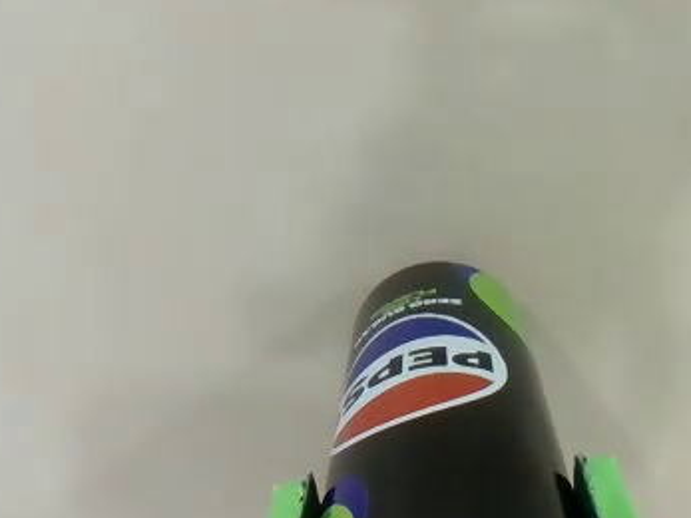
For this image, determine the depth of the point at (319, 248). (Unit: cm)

approximately 24.8 centimeters

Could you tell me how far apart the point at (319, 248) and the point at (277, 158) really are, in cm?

approximately 3.4 centimeters

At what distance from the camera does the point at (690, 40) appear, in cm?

approximately 21.8 centimeters

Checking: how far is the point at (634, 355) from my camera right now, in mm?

approximately 249 millimeters

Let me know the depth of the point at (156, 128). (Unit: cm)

approximately 24.3 centimeters

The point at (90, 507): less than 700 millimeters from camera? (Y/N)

Y

